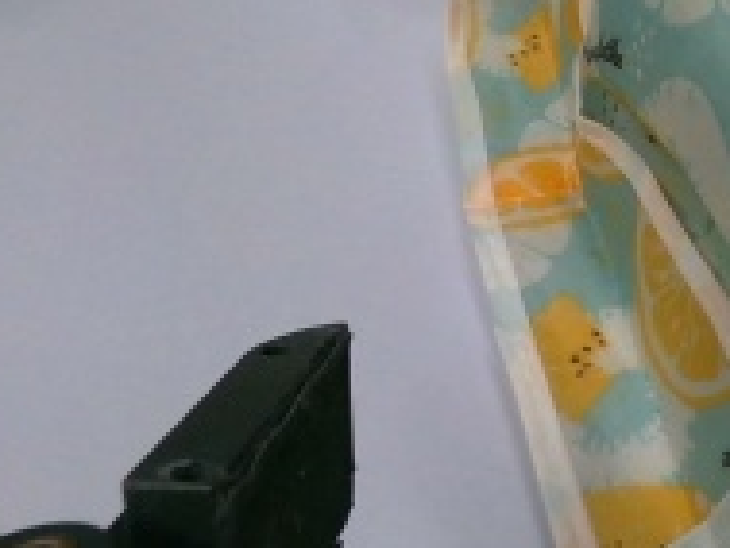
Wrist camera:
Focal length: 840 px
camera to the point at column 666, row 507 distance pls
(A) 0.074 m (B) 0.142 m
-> B
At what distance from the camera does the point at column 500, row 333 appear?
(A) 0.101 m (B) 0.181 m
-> B
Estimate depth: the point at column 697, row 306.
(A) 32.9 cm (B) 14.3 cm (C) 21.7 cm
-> B
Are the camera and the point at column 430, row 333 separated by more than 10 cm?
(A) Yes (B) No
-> A
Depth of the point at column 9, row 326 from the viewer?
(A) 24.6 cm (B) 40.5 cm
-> A
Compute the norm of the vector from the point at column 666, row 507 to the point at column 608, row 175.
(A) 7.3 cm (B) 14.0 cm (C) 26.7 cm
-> A
